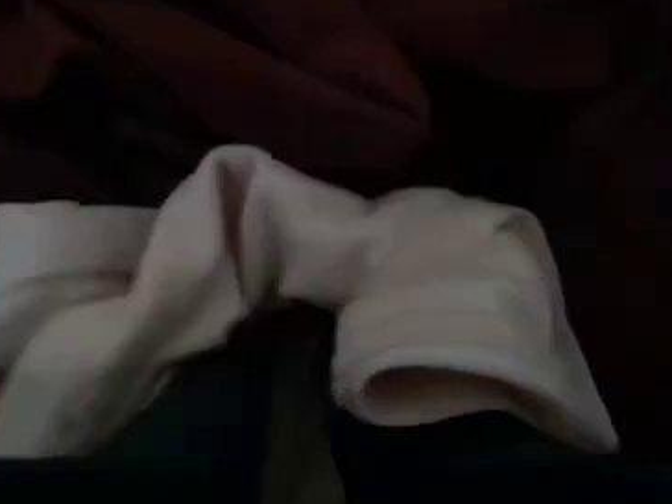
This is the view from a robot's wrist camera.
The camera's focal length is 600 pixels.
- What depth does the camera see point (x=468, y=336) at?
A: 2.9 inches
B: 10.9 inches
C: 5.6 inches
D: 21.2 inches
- A
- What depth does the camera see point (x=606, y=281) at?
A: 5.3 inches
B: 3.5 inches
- A
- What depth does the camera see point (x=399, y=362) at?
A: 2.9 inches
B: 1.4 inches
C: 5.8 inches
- A
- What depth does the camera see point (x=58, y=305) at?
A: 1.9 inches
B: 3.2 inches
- B
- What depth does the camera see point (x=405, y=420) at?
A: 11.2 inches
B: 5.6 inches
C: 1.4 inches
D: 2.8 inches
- D
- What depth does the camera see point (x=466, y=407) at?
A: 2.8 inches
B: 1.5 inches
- A
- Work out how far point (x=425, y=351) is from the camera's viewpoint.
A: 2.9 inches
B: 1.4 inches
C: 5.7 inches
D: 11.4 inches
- A
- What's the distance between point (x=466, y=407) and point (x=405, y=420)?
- 0.3 inches
